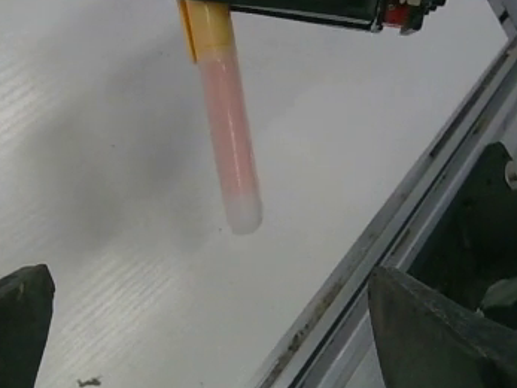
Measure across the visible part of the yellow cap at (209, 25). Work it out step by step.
True size ≈ 2.0 cm
Endpoints: (183, 31), (230, 21)
Size in the image = sqrt((230 - 183)^2 + (31 - 21)^2) = 48 px
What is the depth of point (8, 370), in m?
0.121
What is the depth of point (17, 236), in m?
0.282
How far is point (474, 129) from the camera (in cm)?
52.6
